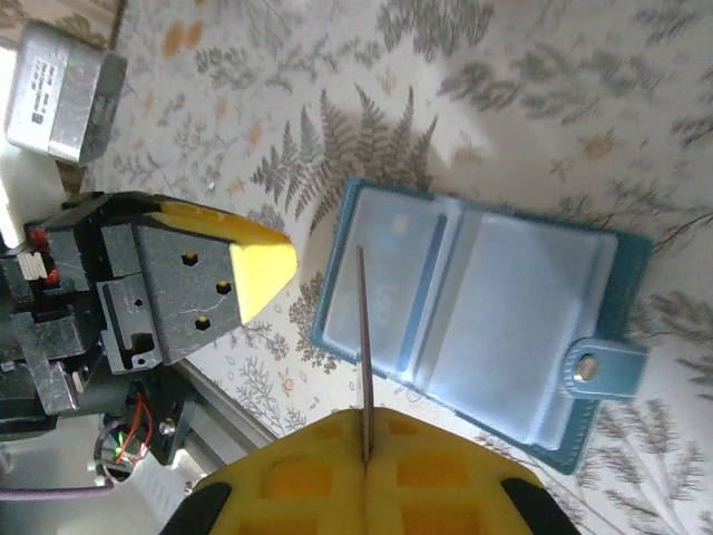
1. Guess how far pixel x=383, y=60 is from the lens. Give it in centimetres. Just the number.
26.9
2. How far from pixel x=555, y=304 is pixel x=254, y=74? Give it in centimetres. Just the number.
29.0
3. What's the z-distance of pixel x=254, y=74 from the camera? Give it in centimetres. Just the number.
34.8
